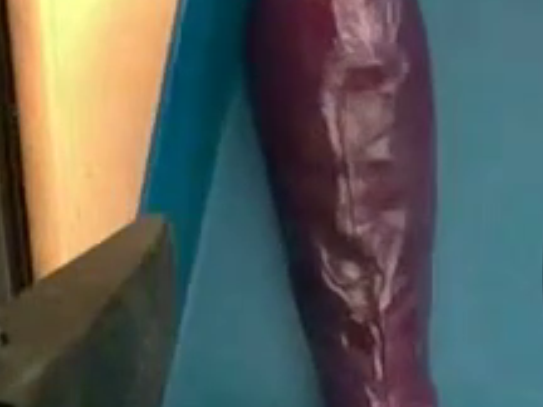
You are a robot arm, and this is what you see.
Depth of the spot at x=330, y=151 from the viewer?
18.9cm
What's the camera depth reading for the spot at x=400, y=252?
20.2cm
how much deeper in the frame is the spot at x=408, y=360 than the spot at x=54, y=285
13.1cm
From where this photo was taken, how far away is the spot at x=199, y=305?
24.2cm
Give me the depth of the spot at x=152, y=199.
17.4cm
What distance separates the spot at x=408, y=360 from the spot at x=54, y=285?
14.6cm
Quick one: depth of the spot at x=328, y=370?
21.7cm
